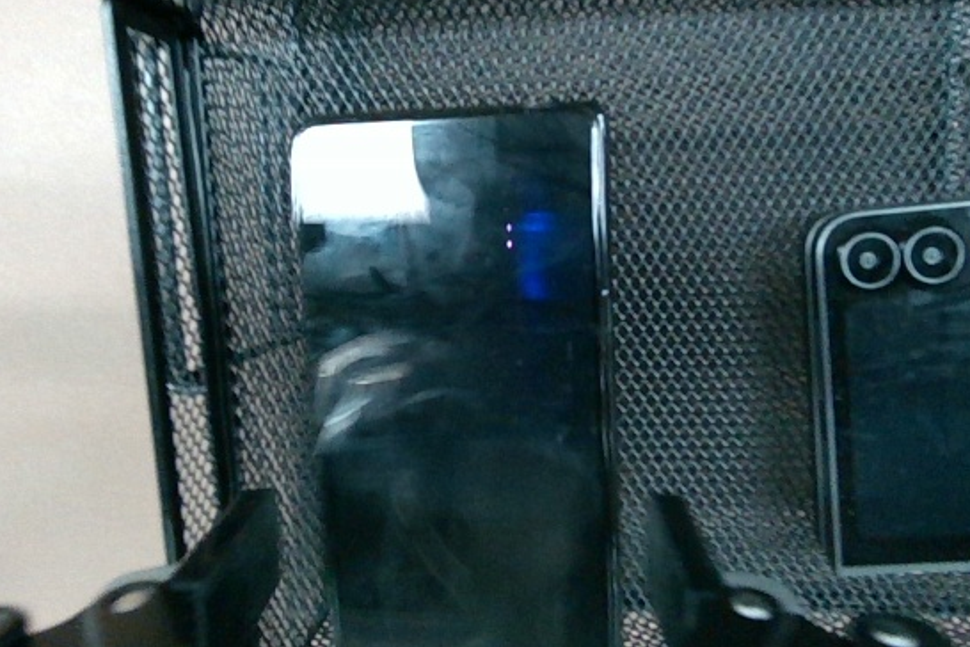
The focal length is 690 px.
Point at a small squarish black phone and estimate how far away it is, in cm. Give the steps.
Location: (954, 388)
Edges: (940, 204), (957, 566)
Size in the image = √((957 - 940)² + (566 - 204)²) = 362 px
Physical size ≈ 8.1 cm
Distance from the camera = focal length · physical size / size in the image = 690 · 8.1 / 362 = 15.4 cm
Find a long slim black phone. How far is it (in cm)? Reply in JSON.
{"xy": [457, 370], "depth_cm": 15.5}
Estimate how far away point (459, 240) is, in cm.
15.4
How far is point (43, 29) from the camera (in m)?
0.298
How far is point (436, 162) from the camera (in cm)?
15.3
